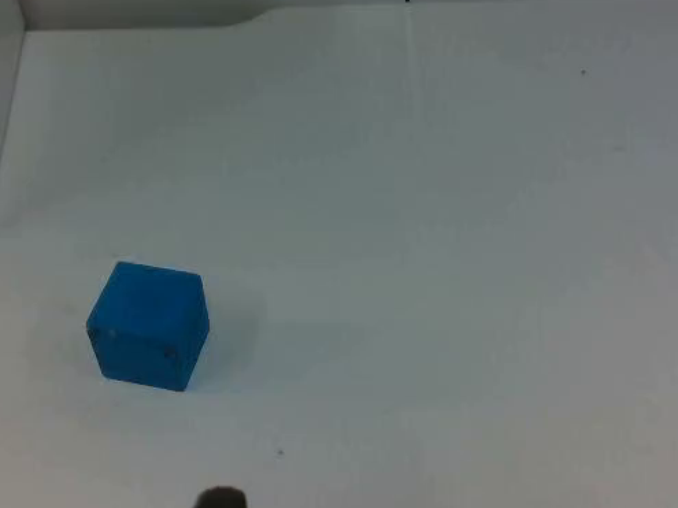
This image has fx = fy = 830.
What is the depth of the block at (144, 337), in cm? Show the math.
Actual size ≈ 6.7 cm
Edges: (136, 382), (159, 267)
Size in the image = √((159 − 136)² + (382 − 267)²) = 117 px
Depth = focal length × actual size ÷ size in the image = 830 × 6.7 ÷ 117 = 47.5 cm
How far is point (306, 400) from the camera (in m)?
0.467
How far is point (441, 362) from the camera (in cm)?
48.0
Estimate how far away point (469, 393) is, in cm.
46.7
